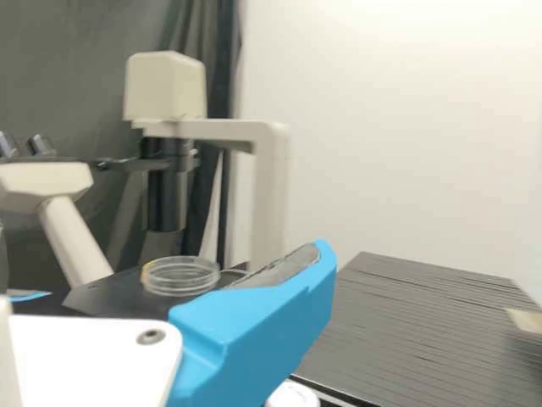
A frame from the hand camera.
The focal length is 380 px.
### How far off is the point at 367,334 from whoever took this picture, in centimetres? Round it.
Around 42 centimetres.

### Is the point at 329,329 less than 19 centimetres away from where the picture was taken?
no

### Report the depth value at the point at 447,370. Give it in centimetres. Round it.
Close to 36 centimetres.

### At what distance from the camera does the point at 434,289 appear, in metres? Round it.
Approximately 0.59 metres.

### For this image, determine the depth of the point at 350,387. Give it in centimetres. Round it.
32 centimetres or so.

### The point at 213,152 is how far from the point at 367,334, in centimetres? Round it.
Around 83 centimetres, point to point.

